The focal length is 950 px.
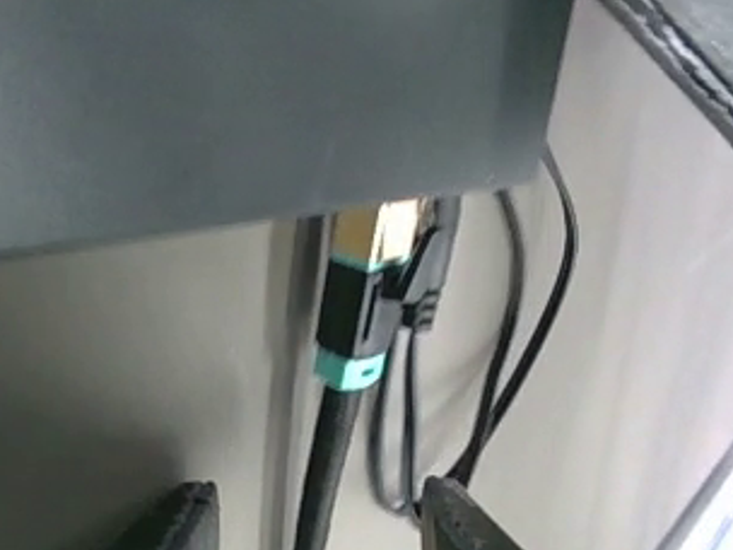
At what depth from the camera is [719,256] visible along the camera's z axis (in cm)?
43.3

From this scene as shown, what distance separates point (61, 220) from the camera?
0.082 m

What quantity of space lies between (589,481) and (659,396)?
0.255 feet

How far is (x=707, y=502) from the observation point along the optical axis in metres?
0.609

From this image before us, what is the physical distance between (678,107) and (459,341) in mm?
141

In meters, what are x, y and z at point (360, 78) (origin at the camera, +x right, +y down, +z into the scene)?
(-0.001, -0.023, 0.116)

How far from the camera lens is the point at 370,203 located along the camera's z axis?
12.7cm

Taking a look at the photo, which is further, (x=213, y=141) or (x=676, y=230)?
(x=676, y=230)

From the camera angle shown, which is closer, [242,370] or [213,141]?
[213,141]

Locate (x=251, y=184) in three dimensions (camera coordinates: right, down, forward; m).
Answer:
(-0.012, -0.010, 0.102)

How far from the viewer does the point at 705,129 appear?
13.66 inches

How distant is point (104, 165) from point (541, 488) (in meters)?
0.248

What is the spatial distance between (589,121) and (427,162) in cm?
12.3

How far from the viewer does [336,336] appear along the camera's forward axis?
0.507 feet

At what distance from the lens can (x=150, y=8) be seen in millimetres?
85

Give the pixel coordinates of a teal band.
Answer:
(348, 372)

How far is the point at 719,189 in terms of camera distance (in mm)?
394

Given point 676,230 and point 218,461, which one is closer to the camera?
point 218,461
